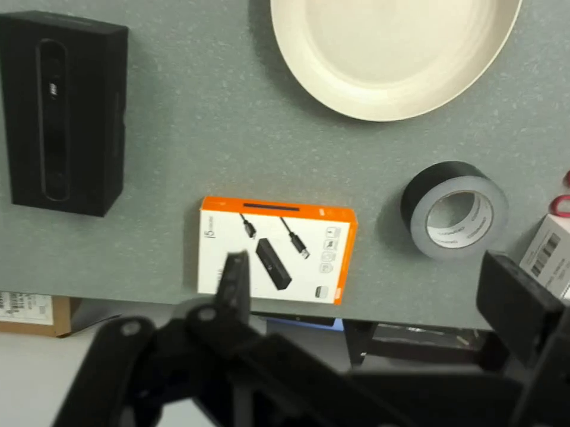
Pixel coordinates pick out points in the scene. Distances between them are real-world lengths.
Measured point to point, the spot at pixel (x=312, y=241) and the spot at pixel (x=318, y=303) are 14.8 centimeters apart.
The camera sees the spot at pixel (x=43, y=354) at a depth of 85.5 centimeters.
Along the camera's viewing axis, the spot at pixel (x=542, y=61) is 50.2 centimeters out.
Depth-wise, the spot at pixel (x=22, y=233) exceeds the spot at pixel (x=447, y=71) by 10.1 centimeters.
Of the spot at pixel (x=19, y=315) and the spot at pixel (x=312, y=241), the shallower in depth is the spot at pixel (x=312, y=241).
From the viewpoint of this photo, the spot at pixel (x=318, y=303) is 65.9 centimeters away.
